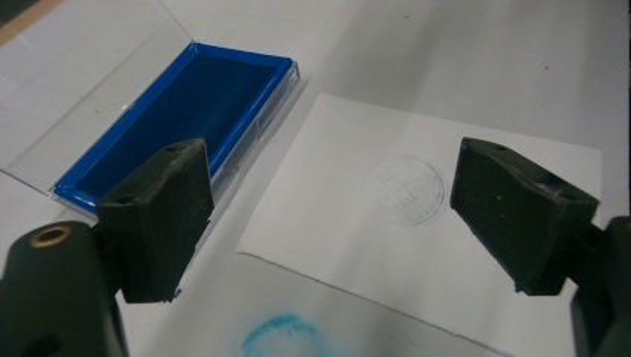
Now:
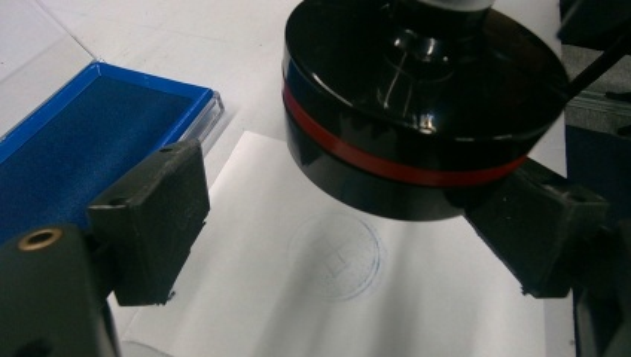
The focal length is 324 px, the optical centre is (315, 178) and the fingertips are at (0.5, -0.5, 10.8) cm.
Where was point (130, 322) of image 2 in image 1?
[240, 235]
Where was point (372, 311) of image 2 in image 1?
[438, 233]
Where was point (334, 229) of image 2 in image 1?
[402, 170]
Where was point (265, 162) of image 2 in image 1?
[340, 118]
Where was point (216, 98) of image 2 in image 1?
[294, 67]
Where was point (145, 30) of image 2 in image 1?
[227, 15]
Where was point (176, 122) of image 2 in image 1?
[262, 88]
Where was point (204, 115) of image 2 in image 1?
[285, 81]
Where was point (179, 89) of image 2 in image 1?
[262, 61]
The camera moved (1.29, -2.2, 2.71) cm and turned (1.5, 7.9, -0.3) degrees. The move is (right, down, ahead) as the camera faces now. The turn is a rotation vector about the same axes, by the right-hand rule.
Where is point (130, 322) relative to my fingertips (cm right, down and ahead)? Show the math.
In image 1: (240, 235)
Lens distortion: small
Corrected for the turn = (240, 235) rotated by (-1.5, -7.9, 0.3) degrees = (190, 246)
Parallax in y = 246 - 322 = -76 px
Pixels from centre = 246 - 178 = 68 px
Depth = (focal length * move down - pixels from centre * move ahead) / parallax = (324 * (-2.2) - 68 * 2.71) / (-76) = (-712.8 - 184.28) / (-76) = -897.08 / (-76) = 11.8 cm
Right of the camera = (x - centre x) * depth / focal length = (130 - 315) * 11.8 / 324 = -6.7 cm
Down from the camera = (y - centre y) * depth / focal length = (322 - 178) * 11.8 / 324 = 5.2 cm
Offset = (right, down, depth) - fingertips = (-6.7, 5.2, 11.8) - (0.5, -0.5, 10.8) = (-7.2, 5.7, 1.0) cm
If I closed now, would that point be between the fingertips? no
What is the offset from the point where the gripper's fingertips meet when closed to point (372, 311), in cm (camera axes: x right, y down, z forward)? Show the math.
In image 1: (438, 233)
Lens distortion: small
Corrected for the turn = (438, 233) rotated by (-1.5, -7.9, 0.3) degrees = (389, 240)
Parallax in y = 240 - 311 = -71 px
Pixels from centre = 240 - 178 = 62 px
Depth = (focal length * move down - pixels from centre * move ahead) / parallax = (324 * (-2.2) - 62 * 2.71) / (-71) = (-712.8 - 168.02) / (-71) = -880.82 / (-71) = 12.4 cm
Right of the camera = (x - centre x) * depth / focal length = (372 - 315) * 12.4 / 324 = 2.2 cm
Down from the camera = (y - centre y) * depth / focal length = (311 - 178) * 12.4 / 324 = 5.1 cm
Offset = (right, down, depth) - fingertips = (2.2, 5.1, 12.4) - (0.5, -0.5, 10.8) = (1.7, 5.6, 1.6) cm
If I closed now, would that point be between the fingertips? no
